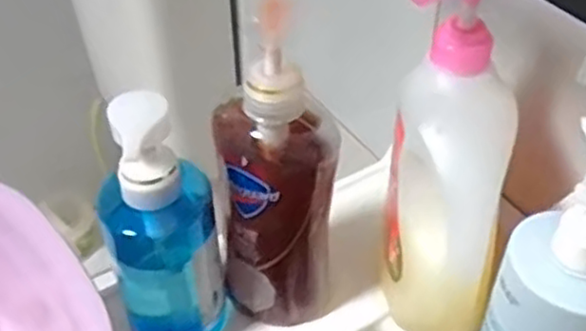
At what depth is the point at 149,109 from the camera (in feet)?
1.226

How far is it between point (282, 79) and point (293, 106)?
1.7 centimetres

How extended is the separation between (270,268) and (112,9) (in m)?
0.469

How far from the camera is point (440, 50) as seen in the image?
42.1 cm

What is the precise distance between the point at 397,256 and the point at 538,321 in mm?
108

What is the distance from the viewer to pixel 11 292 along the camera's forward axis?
1.643 feet

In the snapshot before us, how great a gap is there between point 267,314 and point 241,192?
10.7 cm

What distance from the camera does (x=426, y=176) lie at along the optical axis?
422 millimetres

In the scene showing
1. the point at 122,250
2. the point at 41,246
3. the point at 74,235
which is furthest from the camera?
the point at 74,235

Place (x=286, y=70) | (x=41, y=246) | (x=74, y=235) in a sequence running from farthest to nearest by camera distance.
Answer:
(x=74, y=235) → (x=41, y=246) → (x=286, y=70)

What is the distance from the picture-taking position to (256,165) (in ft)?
1.419

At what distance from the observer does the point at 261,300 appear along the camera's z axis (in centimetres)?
48.0

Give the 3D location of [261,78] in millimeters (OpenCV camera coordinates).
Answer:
(-17, -49, 398)

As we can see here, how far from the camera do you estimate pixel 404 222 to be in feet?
1.492

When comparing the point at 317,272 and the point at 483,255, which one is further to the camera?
the point at 317,272

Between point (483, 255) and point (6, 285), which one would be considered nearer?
point (483, 255)

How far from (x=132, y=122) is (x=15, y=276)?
191mm

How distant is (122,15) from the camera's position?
819 millimetres

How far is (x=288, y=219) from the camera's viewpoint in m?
0.440

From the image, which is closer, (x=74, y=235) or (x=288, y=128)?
(x=288, y=128)

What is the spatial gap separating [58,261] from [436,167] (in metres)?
0.265

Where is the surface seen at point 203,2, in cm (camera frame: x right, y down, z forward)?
(-10.5, -19.2, 83.5)

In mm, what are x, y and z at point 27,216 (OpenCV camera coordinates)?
(-178, 34, 478)
